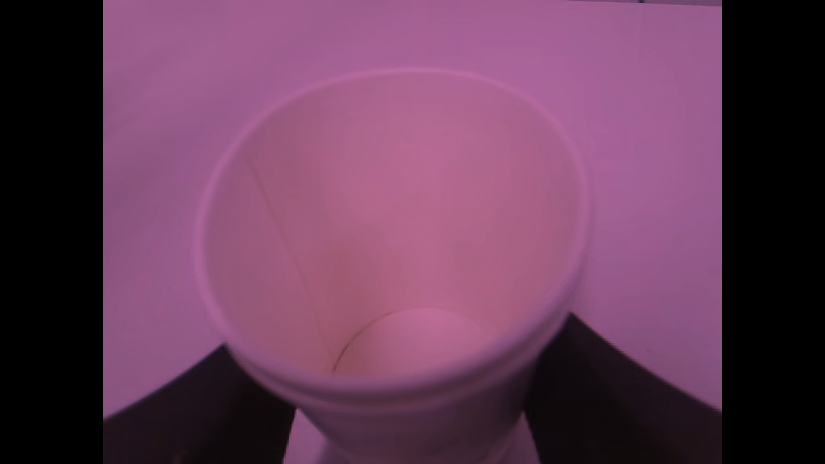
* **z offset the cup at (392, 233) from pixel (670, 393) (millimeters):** 64
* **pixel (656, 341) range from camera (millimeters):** 149
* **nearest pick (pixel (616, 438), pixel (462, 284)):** pixel (616, 438)
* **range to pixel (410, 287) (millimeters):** 155
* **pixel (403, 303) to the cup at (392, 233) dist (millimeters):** 34
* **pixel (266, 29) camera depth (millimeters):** 372
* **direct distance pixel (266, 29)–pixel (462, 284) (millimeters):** 308
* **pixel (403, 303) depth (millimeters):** 160
